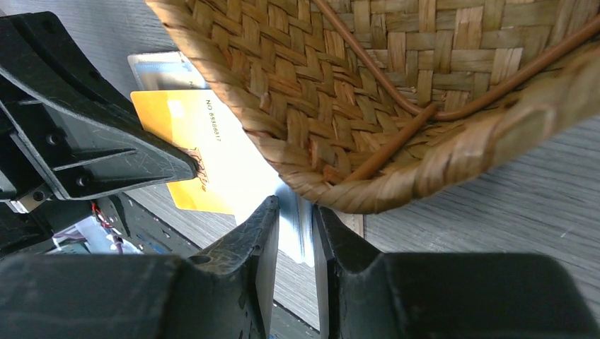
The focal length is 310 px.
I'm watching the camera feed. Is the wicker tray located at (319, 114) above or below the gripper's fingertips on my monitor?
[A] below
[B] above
B
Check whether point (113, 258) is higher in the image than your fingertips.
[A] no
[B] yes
A
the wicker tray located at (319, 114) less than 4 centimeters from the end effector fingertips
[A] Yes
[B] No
B
